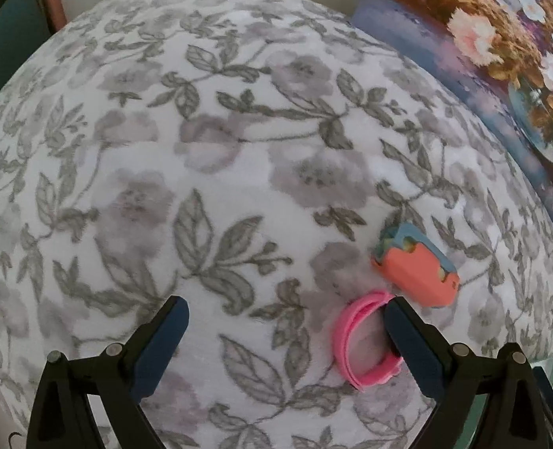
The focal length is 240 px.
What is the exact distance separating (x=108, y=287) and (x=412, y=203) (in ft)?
0.75

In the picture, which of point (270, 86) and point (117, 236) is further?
point (270, 86)

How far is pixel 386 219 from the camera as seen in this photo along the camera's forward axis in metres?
0.16

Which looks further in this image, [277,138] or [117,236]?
[277,138]

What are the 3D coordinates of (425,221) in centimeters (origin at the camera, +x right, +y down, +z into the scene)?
(11.8, -0.3, 16.8)

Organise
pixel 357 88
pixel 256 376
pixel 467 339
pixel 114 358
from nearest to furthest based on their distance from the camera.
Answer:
pixel 114 358 < pixel 256 376 < pixel 467 339 < pixel 357 88

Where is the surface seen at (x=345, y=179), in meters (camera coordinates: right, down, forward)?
(0.049, -0.032, 0.166)

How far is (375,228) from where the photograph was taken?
161mm

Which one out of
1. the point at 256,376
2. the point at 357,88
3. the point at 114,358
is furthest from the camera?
the point at 357,88

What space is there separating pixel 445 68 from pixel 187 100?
0.32 metres

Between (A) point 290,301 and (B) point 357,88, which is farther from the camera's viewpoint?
(B) point 357,88

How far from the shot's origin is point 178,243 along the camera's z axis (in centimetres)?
14.1

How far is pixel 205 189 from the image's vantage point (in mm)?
151

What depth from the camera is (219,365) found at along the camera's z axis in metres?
0.12

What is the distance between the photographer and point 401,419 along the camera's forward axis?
0.12 metres

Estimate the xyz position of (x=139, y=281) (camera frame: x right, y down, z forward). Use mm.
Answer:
(-86, 35, 131)

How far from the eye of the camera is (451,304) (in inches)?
6.05

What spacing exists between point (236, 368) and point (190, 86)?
216mm

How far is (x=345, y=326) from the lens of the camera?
12.8cm

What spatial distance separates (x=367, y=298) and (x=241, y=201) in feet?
0.33

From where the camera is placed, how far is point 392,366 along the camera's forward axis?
4.90 inches

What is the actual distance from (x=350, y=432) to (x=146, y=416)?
0.469 feet

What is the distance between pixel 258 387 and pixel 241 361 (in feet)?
0.07
